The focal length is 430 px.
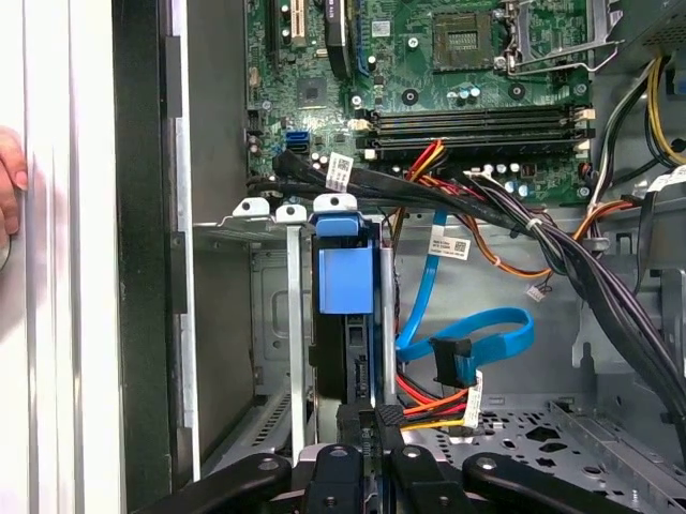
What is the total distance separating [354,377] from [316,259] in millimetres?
51

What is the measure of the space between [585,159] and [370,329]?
0.222 m

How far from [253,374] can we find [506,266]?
0.657 feet

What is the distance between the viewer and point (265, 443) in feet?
0.730

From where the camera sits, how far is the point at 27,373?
35.4cm

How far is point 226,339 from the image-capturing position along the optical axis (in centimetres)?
26.1

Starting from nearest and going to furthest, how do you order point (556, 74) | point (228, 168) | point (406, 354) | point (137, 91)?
1. point (137, 91)
2. point (406, 354)
3. point (228, 168)
4. point (556, 74)

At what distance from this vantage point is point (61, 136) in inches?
13.88

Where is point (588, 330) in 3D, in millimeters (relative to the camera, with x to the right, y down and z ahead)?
(150, 42, 255)

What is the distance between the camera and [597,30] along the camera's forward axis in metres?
0.272

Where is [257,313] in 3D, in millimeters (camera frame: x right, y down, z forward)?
(-64, 40, 330)

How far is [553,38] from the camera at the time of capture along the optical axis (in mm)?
295

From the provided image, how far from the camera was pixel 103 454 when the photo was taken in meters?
0.347

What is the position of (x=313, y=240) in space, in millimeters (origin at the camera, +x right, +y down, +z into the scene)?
(-11, -9, 173)

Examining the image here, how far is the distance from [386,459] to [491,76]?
0.277 m

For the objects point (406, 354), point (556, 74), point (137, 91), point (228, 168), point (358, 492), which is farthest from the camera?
point (556, 74)

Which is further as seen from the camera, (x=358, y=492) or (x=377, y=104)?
(x=377, y=104)

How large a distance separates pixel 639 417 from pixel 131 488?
0.278 metres

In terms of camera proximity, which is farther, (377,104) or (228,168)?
(377,104)

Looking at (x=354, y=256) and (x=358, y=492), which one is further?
(x=354, y=256)

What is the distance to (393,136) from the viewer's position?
30.1cm

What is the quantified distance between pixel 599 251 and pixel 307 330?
0.662 ft

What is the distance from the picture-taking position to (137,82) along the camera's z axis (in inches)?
6.27
